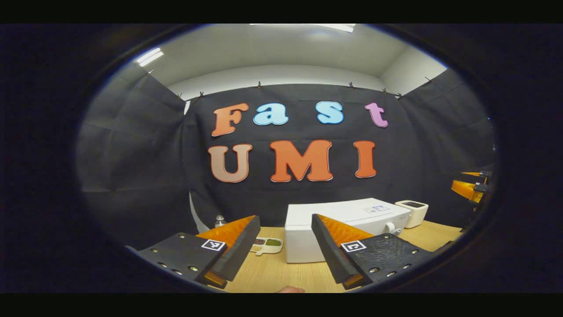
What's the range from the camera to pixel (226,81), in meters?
It's about 1.346 m away.
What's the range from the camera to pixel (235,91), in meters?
It's about 1.113 m away.
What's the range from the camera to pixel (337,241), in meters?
It's about 0.081 m away.
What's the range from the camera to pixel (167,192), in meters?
It's about 0.710 m away.
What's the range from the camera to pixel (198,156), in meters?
It's about 0.998 m away.
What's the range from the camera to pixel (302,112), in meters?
It's about 0.936 m away.
